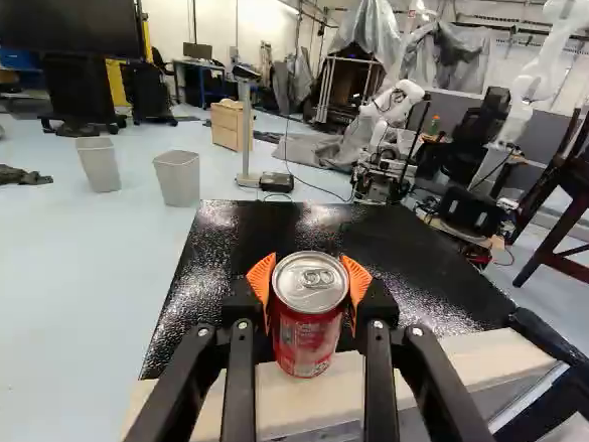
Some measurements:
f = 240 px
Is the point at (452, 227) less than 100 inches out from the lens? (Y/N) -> Y
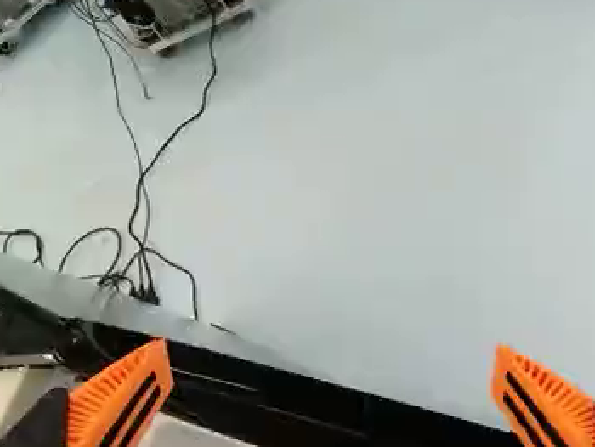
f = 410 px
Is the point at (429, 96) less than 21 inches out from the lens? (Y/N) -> N
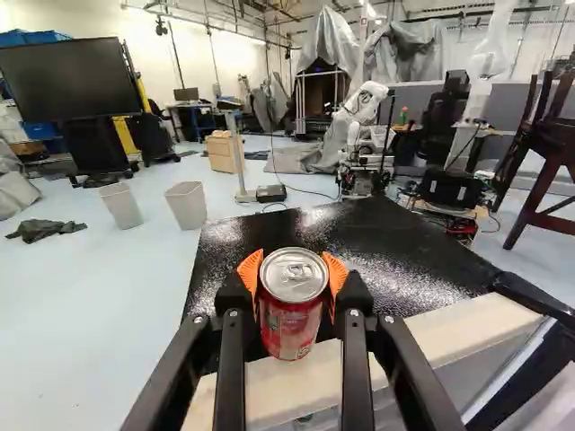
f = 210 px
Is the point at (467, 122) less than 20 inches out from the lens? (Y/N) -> N
